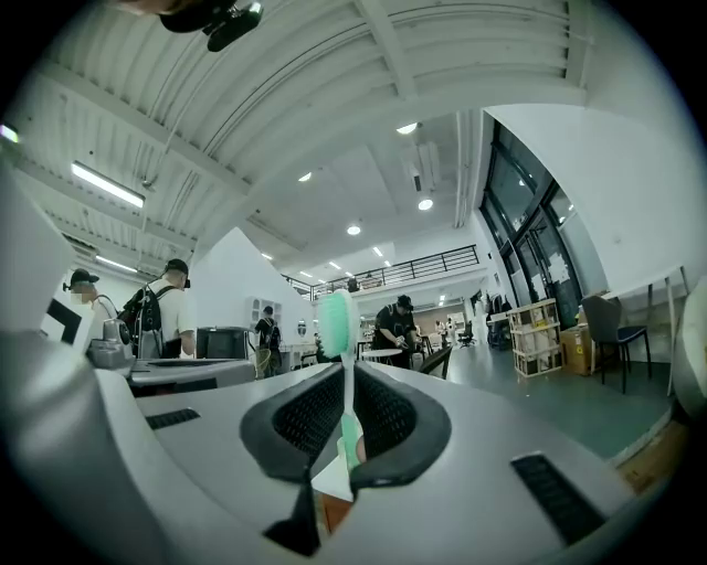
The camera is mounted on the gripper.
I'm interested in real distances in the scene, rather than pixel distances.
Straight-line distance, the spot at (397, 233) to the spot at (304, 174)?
about 5.85 m

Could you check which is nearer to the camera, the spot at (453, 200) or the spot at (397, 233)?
the spot at (453, 200)

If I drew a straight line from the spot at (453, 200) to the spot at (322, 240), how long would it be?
about 5.85 m

